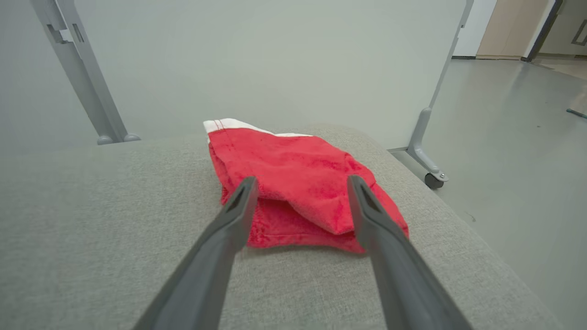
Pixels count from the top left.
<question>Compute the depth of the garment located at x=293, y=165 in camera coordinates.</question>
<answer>0.210 m or so.</answer>
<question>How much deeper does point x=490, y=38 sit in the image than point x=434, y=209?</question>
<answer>Just about 2.273 m.</answer>
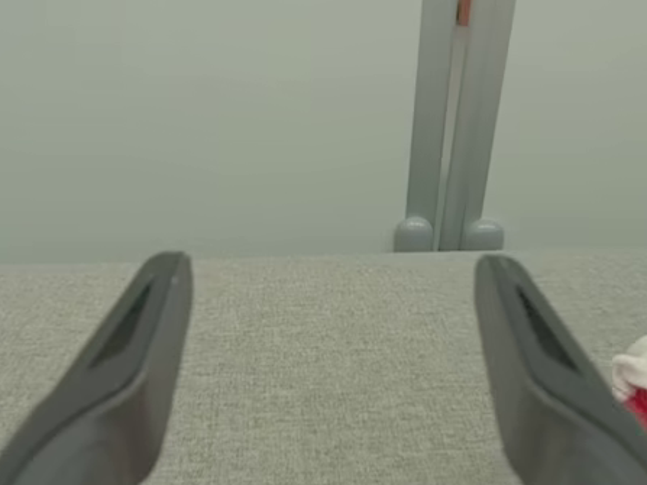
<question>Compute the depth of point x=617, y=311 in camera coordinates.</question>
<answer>0.339 m or so.</answer>
